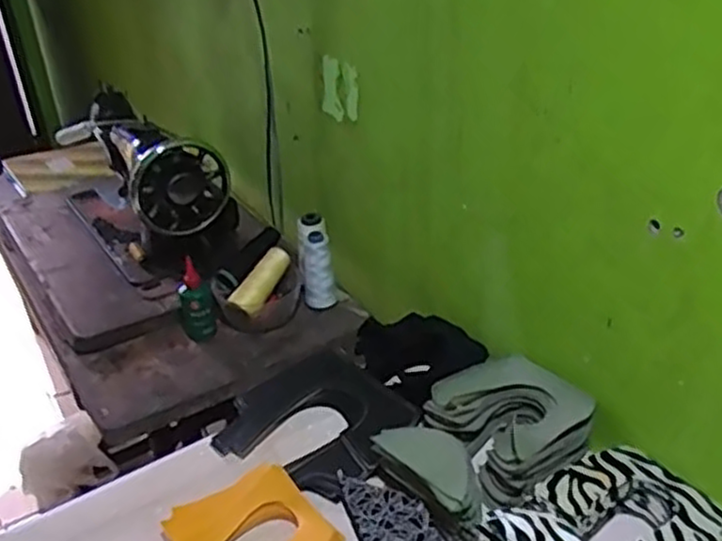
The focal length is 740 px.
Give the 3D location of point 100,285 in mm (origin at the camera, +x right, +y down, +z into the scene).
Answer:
(-387, 22, 1114)

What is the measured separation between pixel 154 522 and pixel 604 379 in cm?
48.6

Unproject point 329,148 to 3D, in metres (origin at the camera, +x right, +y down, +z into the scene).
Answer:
(-0.047, -0.183, 1.122)

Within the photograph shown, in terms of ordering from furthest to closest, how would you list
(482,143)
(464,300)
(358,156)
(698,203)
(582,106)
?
(358,156), (464,300), (482,143), (582,106), (698,203)

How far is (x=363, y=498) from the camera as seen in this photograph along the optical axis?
0.739m

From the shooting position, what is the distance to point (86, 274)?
1.151 m

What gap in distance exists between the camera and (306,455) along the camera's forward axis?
810mm

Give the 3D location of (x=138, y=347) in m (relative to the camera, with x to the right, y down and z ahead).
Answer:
(-0.307, 0.106, 1.032)

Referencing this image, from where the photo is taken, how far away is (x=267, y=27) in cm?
113.2

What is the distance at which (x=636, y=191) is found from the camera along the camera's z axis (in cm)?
65.4

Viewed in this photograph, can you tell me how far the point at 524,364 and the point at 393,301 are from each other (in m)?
0.270

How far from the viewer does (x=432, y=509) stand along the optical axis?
2.339 ft

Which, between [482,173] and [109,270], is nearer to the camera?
[482,173]

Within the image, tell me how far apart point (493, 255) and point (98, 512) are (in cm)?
51.6

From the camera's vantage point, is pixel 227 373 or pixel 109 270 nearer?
pixel 227 373

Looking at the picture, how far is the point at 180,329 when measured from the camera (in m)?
1.047

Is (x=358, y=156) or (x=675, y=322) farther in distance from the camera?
(x=358, y=156)

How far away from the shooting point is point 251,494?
2.456 feet

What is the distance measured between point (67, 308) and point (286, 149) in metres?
0.418

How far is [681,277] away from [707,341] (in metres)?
0.061

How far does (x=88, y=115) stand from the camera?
1266mm

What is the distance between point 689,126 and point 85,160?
129.9cm

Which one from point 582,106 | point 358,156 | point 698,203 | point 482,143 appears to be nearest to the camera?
point 698,203
